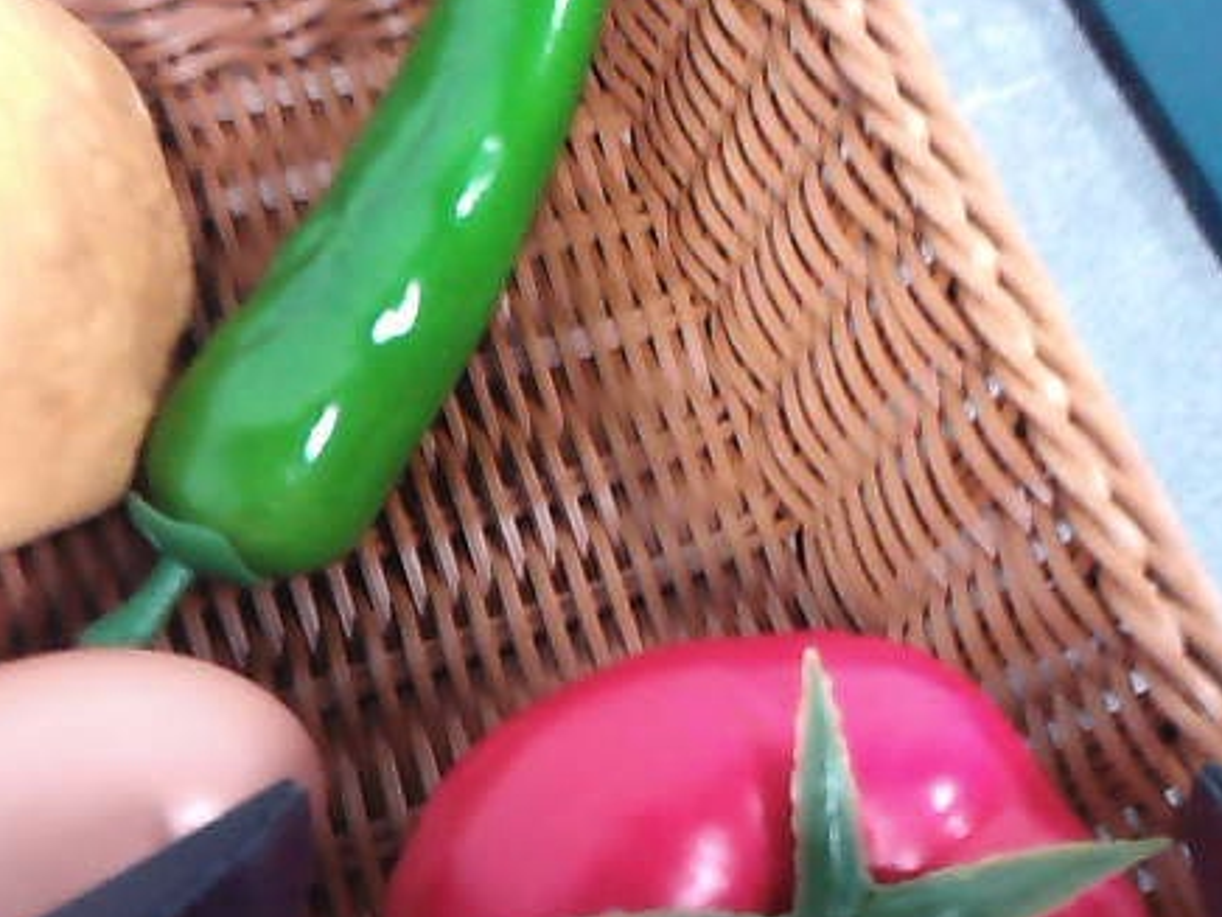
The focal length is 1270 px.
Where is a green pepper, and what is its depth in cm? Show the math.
Location: (399, 253)
Opposite edges: (314, 210), (489, 316)
Size in pixels = sqrt((489 - 314)^2 + (316 - 210)^2) = 205 px
Physical size ≈ 3.0 cm
Depth = focal length * physical size / size in pixels = 1270 * 3.0 / 205 = 18.6 cm
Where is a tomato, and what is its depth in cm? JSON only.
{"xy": [774, 915], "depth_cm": 12.0}
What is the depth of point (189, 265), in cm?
19.1
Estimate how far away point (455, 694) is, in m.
0.195
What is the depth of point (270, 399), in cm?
17.6
